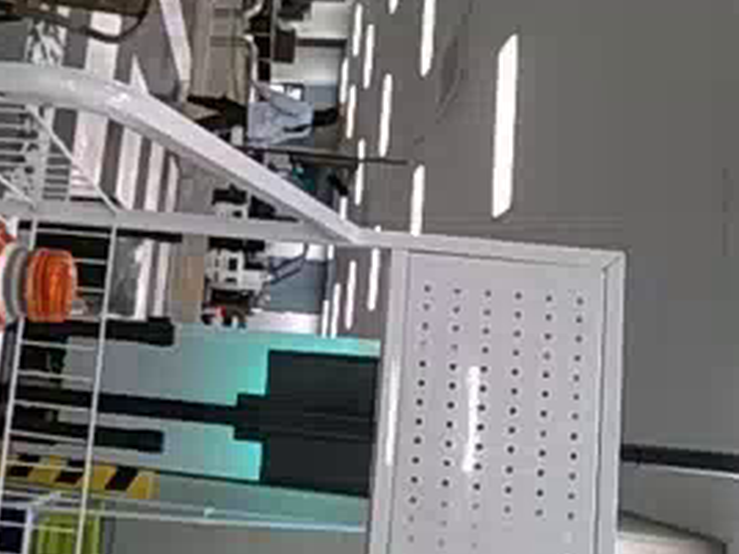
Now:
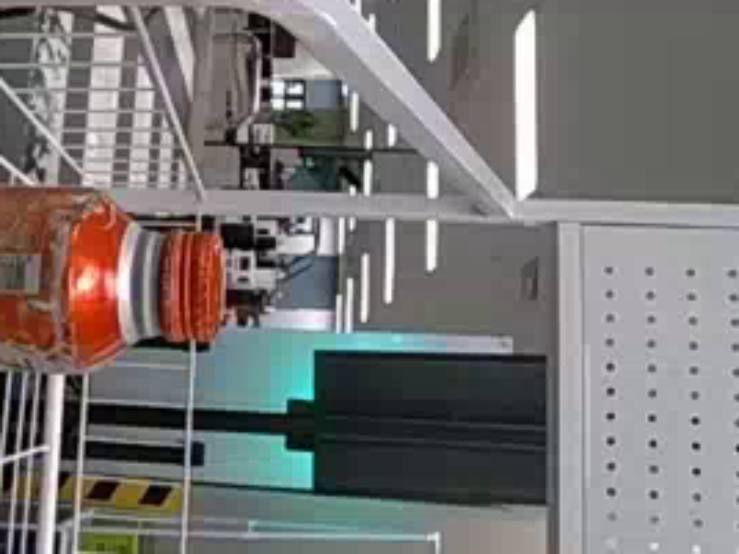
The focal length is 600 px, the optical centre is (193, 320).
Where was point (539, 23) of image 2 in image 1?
[521, 45]
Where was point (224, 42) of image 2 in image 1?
[222, 45]
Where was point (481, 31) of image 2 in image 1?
[469, 50]
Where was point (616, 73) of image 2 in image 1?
[587, 101]
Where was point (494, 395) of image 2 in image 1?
hidden
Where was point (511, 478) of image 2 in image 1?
hidden
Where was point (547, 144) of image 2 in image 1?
[522, 165]
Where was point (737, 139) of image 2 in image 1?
[686, 172]
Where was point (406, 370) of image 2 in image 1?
[348, 372]
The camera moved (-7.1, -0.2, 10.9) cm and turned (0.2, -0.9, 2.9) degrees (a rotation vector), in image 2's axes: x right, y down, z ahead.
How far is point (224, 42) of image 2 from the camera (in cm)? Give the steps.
In image 1: (222, 45)
Lens distortion: small
With the camera's turn undone = (222, 45) rotated by (-0.2, 0.9, -2.9) degrees = (218, 46)
Parallax in x = 218 − 224 = -6 px, too small to triangulate
Estimated depth ≈ 734.3 cm
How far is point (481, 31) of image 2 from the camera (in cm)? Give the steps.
In image 1: (469, 50)
Lens distortion: small
With the camera's turn undone = (469, 50) rotated by (-0.2, 0.9, -2.9) degrees = (466, 37)
Parallax in x = 466 − 481 = -15 px
Pixels from centre = 466 − 193 = 273 px
Depth = (focal length × move right − pixels from centre × move ahead) ÷ parallax = (600 × (-7.1) − 273 × 10.9) ÷ (-15) = (-4260 − 2975.7) ÷ (-15) = -7235.7 ÷ (-15) = 482.4 cm
